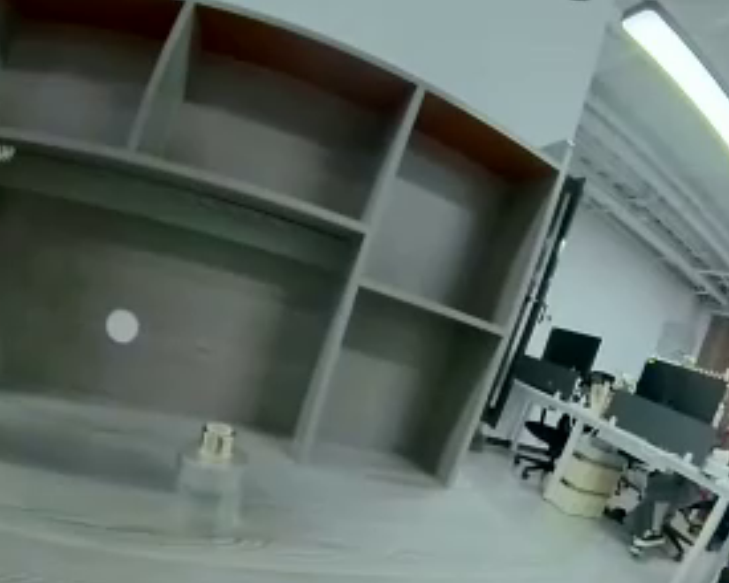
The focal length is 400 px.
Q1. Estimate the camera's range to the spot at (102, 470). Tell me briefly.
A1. 35.7 cm or so.

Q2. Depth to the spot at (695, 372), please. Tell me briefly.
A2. 191.1 cm, roughly.

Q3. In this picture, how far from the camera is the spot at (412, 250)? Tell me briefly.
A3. Roughly 67.2 cm.

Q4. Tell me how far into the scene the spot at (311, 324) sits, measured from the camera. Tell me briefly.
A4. Approximately 63.6 cm.

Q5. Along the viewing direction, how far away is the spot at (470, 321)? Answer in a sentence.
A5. The depth is 57.4 cm.

